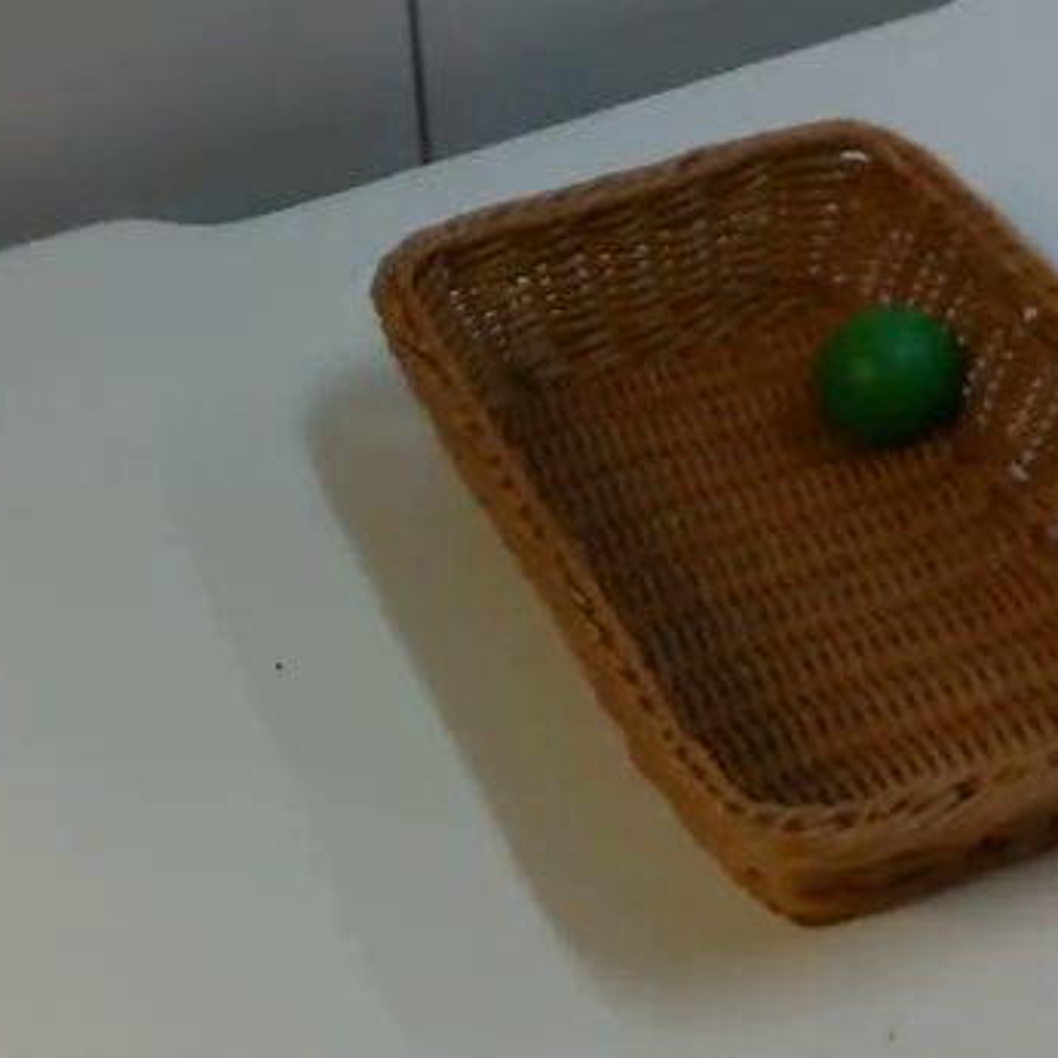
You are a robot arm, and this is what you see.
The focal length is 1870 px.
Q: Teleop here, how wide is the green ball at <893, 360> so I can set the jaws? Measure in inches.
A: Something like 1.8 in.
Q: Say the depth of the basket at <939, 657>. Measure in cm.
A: The camera is 56.0 cm from the basket at <939, 657>.
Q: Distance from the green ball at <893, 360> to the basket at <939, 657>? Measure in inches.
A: Estimated: 4.1 in.
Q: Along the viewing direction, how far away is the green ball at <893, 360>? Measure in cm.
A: Estimated at 60.0 cm.
